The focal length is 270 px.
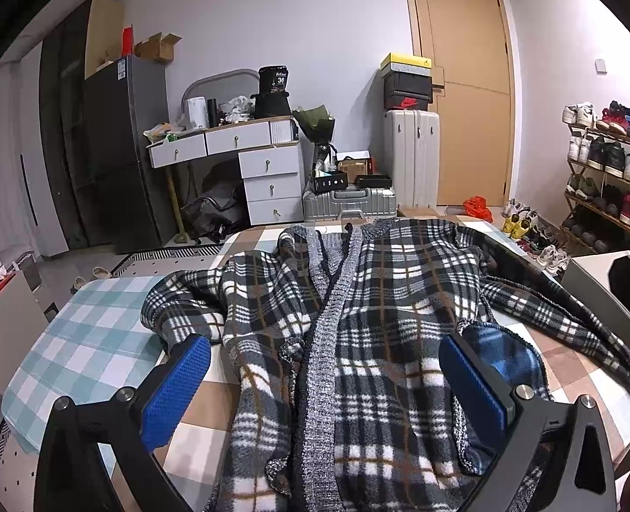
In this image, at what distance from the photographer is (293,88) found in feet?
4.95

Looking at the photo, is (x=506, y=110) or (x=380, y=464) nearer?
(x=380, y=464)

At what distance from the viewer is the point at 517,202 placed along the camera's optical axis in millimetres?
1548

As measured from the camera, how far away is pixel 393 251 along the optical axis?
1.408ft

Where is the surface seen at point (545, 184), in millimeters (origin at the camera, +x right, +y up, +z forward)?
(1616, 516, 1320)

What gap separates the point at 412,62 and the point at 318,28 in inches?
27.32

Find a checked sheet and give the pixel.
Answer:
(89, 333)

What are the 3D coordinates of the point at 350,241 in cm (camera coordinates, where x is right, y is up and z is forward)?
(6.3, 2.6, 47.0)

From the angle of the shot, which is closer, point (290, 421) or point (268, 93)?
point (290, 421)

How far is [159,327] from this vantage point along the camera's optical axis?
0.28 meters

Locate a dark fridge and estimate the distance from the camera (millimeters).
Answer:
(120, 150), 1235 millimeters

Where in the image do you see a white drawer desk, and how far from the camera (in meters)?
(255, 159), 1.324 meters

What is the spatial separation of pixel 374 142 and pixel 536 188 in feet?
4.21

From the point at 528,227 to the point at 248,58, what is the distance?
205.6 cm

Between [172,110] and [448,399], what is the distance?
2.13 meters

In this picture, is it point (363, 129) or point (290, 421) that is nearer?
point (290, 421)

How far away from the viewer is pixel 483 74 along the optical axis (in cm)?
134.4

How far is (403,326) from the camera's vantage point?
239 millimetres

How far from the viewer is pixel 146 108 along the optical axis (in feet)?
4.16

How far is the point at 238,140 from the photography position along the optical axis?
1.28m

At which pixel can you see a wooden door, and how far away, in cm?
(468, 85), 140.7 cm

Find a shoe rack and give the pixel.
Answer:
(616,172)
